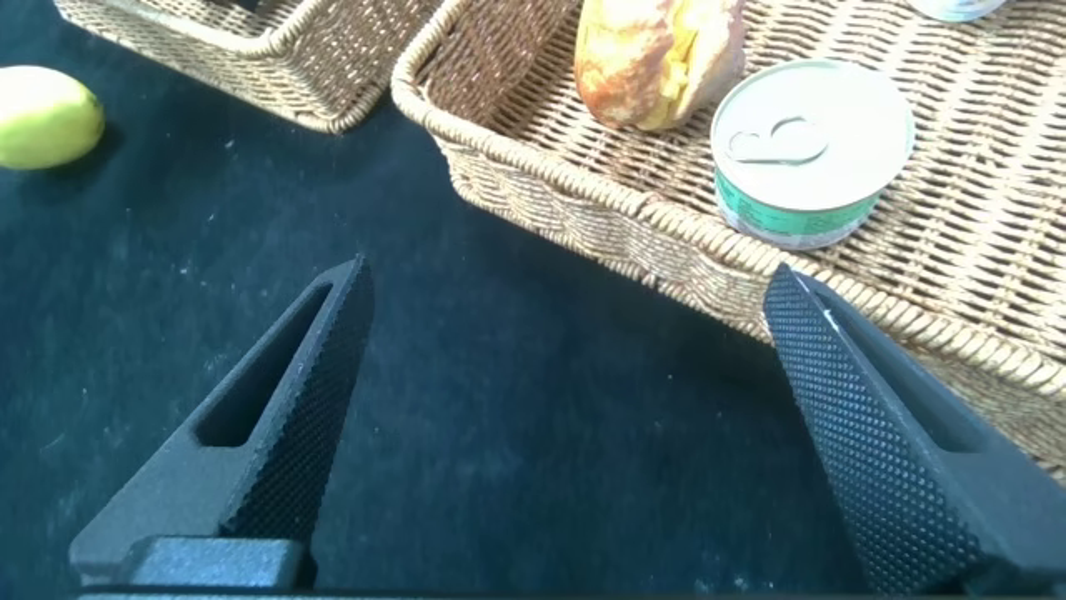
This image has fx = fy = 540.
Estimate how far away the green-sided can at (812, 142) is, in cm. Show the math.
Real size ≈ 7.0 cm
Edge pixels: (812, 60), (812, 247)
Apparent size = 247 − 60 = 187 px
Distance from the camera = focal length × real size ÷ apparent size = 540 × 7.0 ÷ 187 = 20.2 cm
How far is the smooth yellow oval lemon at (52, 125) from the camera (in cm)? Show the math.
Real size ≈ 6.3 cm
Edge pixels: (52, 70), (52, 165)
Apparent size = 165 − 70 = 95 px
Distance from the camera = focal length × real size ÷ apparent size = 540 × 6.3 ÷ 95 = 35.8 cm
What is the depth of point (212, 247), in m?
0.323
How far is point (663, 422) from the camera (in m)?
0.214
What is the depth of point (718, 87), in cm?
22.7
